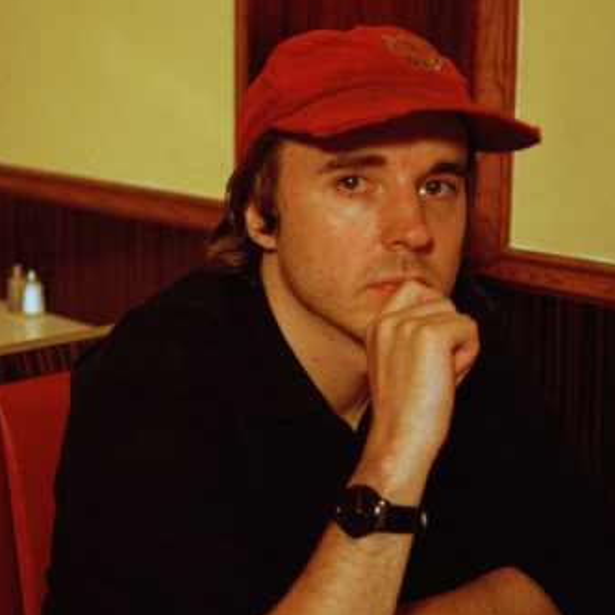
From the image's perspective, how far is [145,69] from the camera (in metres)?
2.66

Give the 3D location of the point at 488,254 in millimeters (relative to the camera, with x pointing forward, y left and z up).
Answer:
(2032, -280, 82)

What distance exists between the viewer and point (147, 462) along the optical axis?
120 cm

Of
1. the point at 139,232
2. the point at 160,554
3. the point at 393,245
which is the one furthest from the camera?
the point at 139,232

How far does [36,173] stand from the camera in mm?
2968

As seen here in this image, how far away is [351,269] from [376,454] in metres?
0.24

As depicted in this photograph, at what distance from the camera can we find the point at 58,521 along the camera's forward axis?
4.40 ft

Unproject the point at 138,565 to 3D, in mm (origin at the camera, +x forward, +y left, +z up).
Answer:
(1148, 146, -223)

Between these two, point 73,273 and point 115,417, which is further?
point 73,273

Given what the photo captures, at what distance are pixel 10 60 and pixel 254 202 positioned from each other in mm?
1728

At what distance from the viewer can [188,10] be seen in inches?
100.0

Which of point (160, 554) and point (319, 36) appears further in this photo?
point (319, 36)

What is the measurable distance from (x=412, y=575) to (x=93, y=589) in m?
0.43

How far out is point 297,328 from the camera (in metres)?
1.44

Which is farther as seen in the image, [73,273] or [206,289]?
[73,273]

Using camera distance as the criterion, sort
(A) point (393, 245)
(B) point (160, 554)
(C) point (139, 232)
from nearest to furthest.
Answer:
(B) point (160, 554) < (A) point (393, 245) < (C) point (139, 232)

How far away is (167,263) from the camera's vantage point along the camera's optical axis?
8.70ft

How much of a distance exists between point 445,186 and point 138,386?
1.34 ft

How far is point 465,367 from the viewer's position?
1293 mm

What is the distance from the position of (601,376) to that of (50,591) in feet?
2.99

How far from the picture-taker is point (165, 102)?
2624 millimetres

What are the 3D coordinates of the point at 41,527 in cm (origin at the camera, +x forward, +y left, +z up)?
(152, 30, -25)

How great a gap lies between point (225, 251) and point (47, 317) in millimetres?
1479
